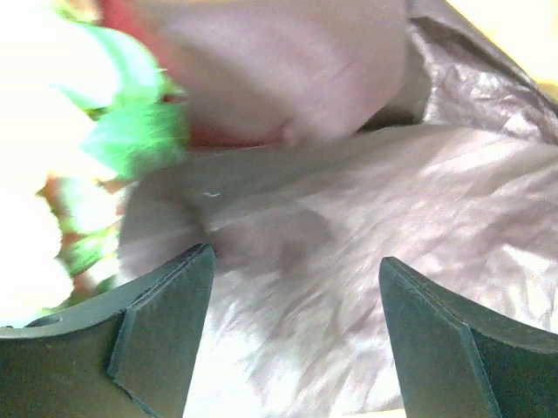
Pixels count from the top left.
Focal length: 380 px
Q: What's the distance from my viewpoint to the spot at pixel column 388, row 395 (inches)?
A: ~8 in.
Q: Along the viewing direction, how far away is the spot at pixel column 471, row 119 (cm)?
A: ~19 cm.
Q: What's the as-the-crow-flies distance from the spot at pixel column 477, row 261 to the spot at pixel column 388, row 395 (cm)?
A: ~9 cm.
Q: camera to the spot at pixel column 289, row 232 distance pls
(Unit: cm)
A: ~21 cm.
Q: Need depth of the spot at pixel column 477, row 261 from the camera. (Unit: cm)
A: ~19 cm.
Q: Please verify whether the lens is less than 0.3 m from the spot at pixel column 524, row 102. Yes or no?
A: Yes.
